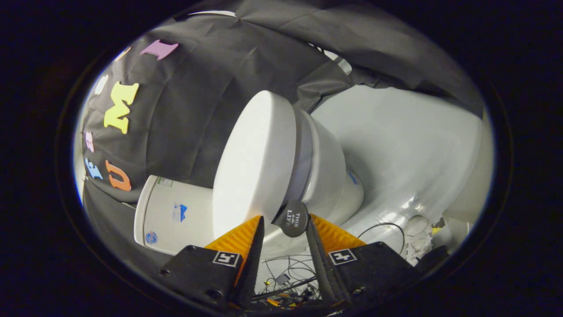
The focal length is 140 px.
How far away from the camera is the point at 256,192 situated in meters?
0.14

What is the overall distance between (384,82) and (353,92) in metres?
0.27

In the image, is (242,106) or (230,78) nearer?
(230,78)

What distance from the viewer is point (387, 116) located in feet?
1.60

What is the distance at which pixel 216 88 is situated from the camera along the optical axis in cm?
67.8

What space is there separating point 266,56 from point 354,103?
24.75 inches

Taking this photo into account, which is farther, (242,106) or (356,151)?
(242,106)

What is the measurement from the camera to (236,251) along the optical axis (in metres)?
0.08

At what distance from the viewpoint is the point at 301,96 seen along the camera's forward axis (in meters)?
0.92

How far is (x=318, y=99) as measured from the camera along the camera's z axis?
911mm

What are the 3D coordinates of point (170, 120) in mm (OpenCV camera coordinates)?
(-728, -291, 637)

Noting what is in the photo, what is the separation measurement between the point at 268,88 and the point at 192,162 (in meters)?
0.81

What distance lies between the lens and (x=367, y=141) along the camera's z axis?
0.55m

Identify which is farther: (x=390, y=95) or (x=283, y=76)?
(x=283, y=76)

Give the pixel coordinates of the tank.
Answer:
[169,216]

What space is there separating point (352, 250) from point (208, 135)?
3.281 ft

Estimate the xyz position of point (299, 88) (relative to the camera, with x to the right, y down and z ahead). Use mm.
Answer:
(101, -586, 878)

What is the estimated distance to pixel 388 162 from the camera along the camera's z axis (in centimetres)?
43.1
